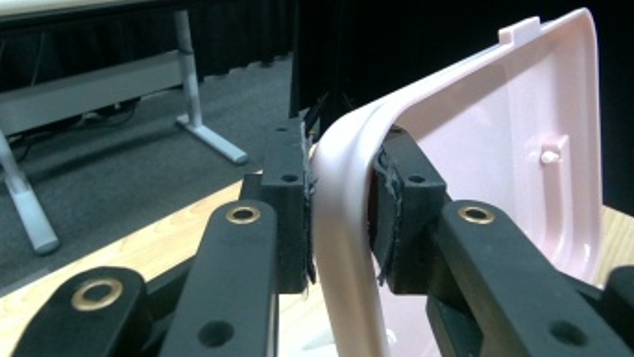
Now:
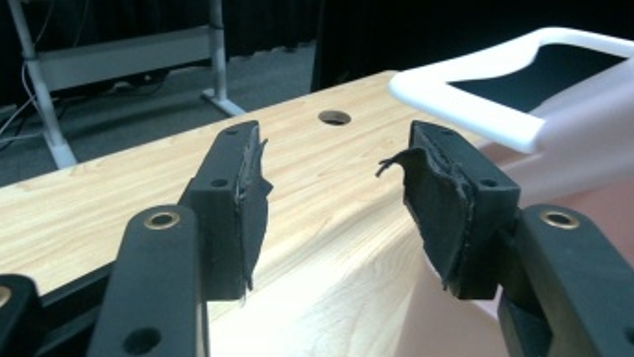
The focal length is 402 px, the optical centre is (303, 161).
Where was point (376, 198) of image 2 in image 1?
hidden
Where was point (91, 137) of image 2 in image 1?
[58, 179]
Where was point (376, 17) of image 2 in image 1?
[353, 35]
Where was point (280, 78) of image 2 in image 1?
[257, 97]
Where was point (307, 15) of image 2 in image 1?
[282, 28]
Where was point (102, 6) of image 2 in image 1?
[61, 36]
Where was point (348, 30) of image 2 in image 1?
[325, 50]
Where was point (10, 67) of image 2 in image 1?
out of view
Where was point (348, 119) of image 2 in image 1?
hidden
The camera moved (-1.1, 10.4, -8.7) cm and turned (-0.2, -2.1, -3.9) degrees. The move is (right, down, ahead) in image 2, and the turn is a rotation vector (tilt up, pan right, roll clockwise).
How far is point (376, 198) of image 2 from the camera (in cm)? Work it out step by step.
In image 1: hidden, so can't triangulate
Depth ~ 44.7 cm
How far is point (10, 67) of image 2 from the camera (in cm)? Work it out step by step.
In image 1: out of view, so can't triangulate
Depth ~ 173.8 cm
